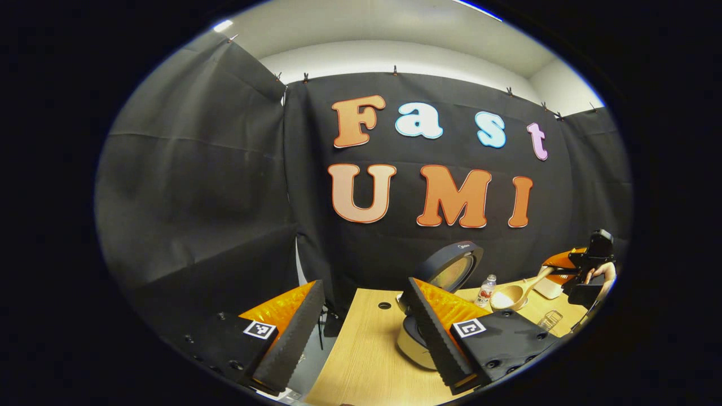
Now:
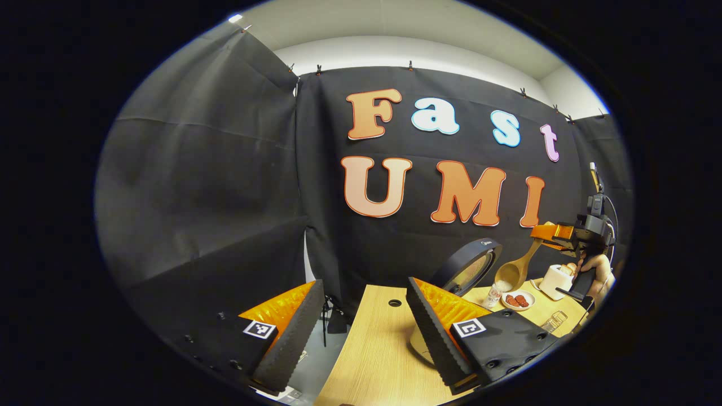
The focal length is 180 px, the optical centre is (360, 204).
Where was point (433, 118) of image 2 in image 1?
[417, 123]
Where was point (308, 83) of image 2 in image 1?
[295, 91]
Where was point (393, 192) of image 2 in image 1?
[379, 198]
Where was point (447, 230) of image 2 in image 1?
[434, 234]
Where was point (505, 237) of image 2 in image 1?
[493, 237]
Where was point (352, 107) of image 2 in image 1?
[338, 115]
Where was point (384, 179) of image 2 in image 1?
[370, 185]
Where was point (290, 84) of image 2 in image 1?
[278, 93]
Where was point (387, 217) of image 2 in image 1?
[374, 223]
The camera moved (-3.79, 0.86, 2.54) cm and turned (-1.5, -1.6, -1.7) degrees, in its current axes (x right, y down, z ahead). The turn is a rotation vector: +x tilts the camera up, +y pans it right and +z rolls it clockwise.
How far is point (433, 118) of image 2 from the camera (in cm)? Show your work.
Match in image 1: (417, 123)
Lens distortion: too large to triangulate
Depth ≈ 71.6 cm
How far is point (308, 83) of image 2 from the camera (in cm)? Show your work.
Match in image 1: (295, 91)
Lens distortion: too large to triangulate
Depth ≈ 80.1 cm
